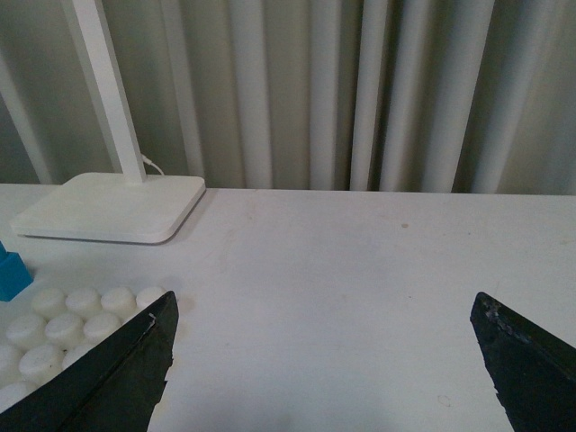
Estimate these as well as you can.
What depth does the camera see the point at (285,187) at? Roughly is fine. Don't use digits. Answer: sixty-one centimetres
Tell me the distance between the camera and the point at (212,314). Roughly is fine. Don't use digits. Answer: thirty-three centimetres
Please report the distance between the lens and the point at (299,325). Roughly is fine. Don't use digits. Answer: thirty-one centimetres
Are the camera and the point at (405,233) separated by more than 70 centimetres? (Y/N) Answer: N
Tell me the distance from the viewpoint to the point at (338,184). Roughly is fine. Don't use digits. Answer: fifty-eight centimetres
